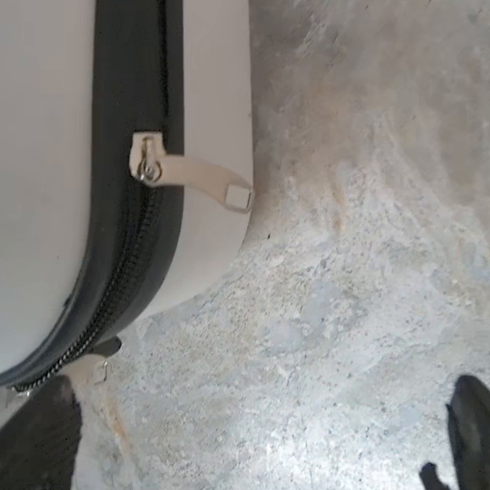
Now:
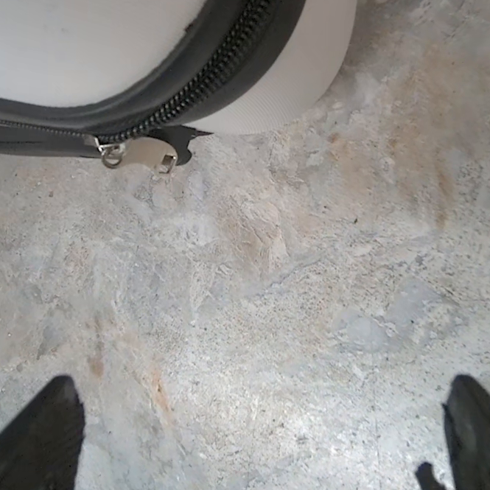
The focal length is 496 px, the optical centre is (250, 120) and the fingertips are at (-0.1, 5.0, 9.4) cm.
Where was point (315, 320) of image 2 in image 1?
[243, 331]
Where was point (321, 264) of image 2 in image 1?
[244, 279]
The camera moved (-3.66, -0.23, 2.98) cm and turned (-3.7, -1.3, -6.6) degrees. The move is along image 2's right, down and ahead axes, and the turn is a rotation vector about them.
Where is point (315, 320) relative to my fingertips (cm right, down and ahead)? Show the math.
Match in image 1: (243, 331)
Lens distortion: small
With the camera's turn undone = (243, 331) rotated by (3.7, 1.3, 6.6) degrees = (232, 293)
Shift in x = 232 - 315 = -83 px
Pixels from centre = 232 - 250 = -18 px
Depth = (focal length * move right - pixels from centre * move ahead) / shift = (496 * (-3.66) - (-18) * 2.98) / (-83) = (-1815.36 - (-53.64)) / (-83) = -1761.72 / (-83) = 21.2 cm
Right of the camera ~ 2.8 cm
Down from the camera ~ 8.0 cm
Offset = (right, down, depth) - fingertips = (2.8, 8.0, 21.2) - (-0.1, 5.0, 9.4) = (2.9, 3.0, 11.8) cm
Is that point where the fingertips would close? no
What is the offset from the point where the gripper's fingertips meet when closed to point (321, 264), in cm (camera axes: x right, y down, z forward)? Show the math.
Match in image 1: (244, 279)
Lens distortion: small
With the camera's turn undone = (244, 279) rotated by (3.7, 1.3, 6.6) degrees = (239, 243)
Shift in x = 239 - 321 = -82 px
Pixels from centre = 239 - 250 = -11 px
Depth = (focal length * move right - pixels from centre * move ahead) / shift = (496 * (-3.66) - (-11) * 2.98) / (-82) = (-1815.36 - (-32.78)) / (-82) = -1782.58 / (-82) = 21.7 cm
Right of the camera ~ 3.1 cm
Down from the camera ~ 5.9 cm
Offset = (right, down, depth) - fingertips = (3.1, 5.9, 21.7) - (-0.1, 5.0, 9.4) = (3.2, 0.9, 12.3) cm
Is that point where the fingertips would close? no
